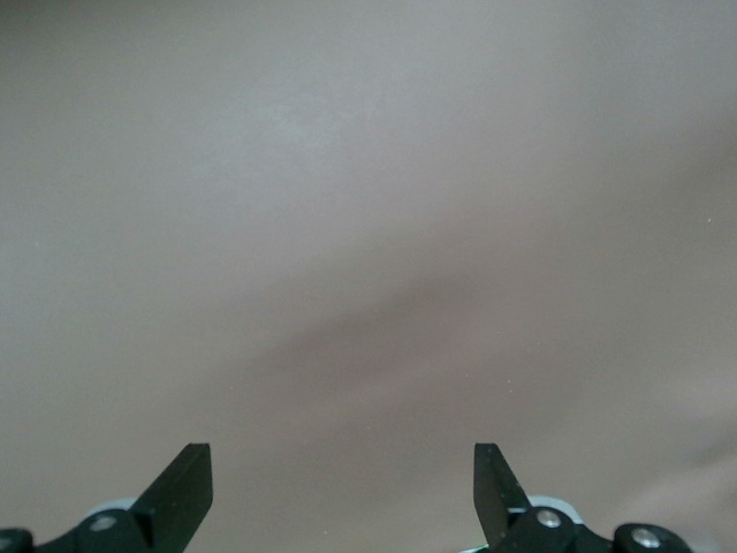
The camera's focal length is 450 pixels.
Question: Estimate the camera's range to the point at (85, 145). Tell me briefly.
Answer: The range from the camera to the point at (85, 145) is 19.6 in.

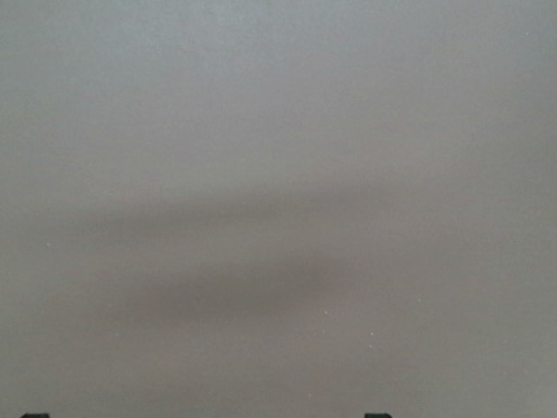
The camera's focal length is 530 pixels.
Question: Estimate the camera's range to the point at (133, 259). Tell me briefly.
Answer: The range from the camera to the point at (133, 259) is 22.2 in.

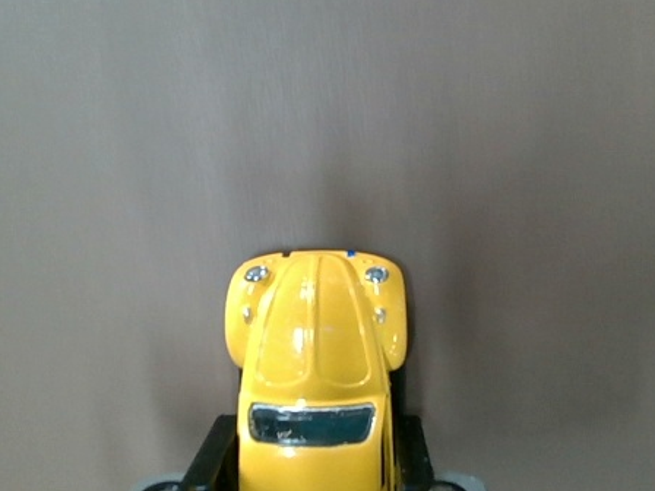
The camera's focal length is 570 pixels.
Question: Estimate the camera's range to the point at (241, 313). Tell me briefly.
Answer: The range from the camera to the point at (241, 313) is 5.7 in.

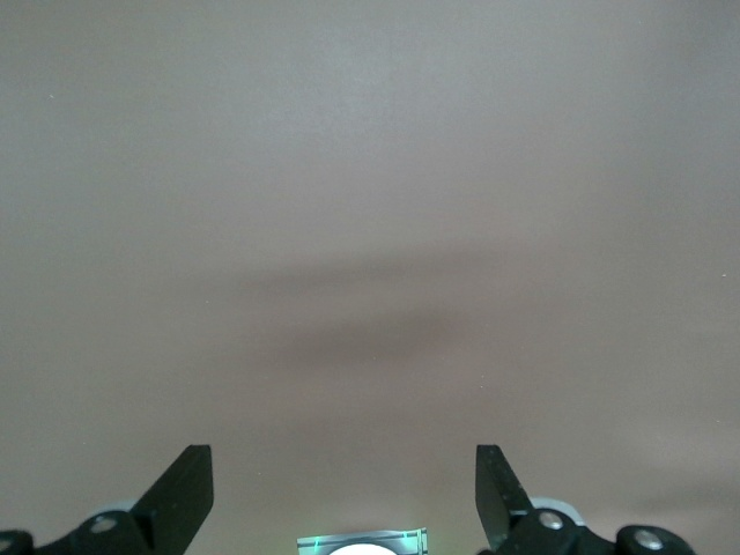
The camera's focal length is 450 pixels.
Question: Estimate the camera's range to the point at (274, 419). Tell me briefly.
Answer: The range from the camera to the point at (274, 419) is 24.1 in.

